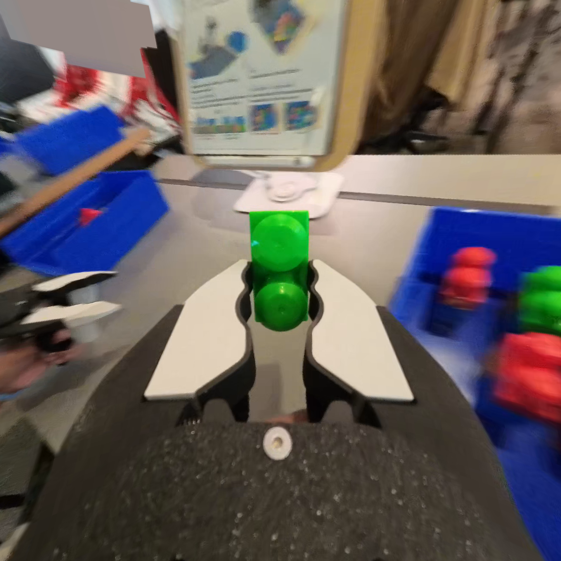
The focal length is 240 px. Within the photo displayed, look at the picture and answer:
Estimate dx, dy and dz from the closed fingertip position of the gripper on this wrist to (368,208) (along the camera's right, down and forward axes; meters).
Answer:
(0.171, -0.129, 0.311)

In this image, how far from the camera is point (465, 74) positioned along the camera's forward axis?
3.519 feet

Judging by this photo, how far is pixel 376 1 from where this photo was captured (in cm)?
27.0

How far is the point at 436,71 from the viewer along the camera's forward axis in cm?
106.4

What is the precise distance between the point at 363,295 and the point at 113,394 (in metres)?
0.090

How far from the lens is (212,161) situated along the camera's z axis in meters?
0.432

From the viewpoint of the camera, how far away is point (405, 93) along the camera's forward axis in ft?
4.108

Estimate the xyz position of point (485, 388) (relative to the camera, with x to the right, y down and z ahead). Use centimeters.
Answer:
(20.1, 10.6, 23.1)

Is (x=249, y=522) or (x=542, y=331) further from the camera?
(x=542, y=331)

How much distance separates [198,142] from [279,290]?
0.467 m

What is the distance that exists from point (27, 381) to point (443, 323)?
56.7cm

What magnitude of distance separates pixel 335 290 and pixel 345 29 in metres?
0.372

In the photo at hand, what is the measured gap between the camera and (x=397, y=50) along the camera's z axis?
3.783ft

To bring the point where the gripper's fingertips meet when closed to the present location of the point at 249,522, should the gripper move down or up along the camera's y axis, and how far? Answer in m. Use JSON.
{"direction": "down", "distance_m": 0.050}

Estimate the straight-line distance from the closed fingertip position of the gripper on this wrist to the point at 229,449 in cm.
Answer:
10.6

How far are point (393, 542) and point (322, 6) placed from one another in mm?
463

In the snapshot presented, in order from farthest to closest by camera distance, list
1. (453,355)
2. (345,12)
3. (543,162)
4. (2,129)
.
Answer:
(2,129) → (543,162) → (345,12) → (453,355)

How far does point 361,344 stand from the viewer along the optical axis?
0.252 feet

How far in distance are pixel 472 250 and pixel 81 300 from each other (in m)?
0.536

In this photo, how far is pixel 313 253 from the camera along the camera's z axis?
415 mm

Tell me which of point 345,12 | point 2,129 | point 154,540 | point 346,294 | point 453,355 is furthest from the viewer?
point 2,129

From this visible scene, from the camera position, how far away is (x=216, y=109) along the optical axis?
0.413m

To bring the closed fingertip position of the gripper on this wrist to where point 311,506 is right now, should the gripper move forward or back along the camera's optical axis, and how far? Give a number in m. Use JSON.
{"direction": "back", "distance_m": 0.102}

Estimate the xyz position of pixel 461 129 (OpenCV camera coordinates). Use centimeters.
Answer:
(143.1, -119.2, 186.3)

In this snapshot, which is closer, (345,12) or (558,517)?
(558,517)

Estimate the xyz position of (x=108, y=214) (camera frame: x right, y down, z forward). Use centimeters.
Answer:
(-35.8, -13.8, 49.0)

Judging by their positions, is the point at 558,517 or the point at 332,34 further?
the point at 332,34
